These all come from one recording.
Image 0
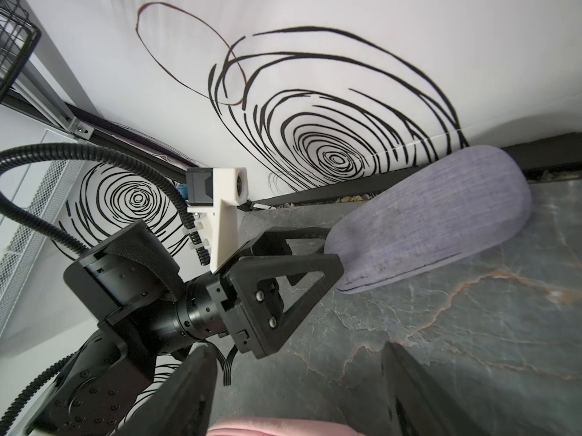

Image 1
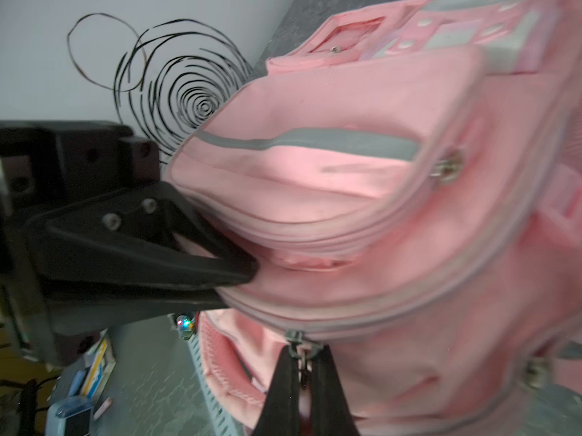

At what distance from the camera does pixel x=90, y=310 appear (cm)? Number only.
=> 10.2
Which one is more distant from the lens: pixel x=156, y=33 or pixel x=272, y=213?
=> pixel x=156, y=33
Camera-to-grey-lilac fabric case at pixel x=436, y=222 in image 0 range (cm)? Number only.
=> 14.8
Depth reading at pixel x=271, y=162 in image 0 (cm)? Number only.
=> 42.4
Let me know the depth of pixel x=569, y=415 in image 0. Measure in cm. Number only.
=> 10.4
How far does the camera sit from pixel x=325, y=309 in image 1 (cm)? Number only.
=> 8.6
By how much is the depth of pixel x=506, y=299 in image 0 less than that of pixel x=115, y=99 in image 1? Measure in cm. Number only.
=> 38.2
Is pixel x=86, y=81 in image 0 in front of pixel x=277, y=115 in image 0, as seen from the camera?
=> No.
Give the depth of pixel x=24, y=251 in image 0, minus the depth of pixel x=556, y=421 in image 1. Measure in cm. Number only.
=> 32.0
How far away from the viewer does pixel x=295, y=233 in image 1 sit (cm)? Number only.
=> 9.7
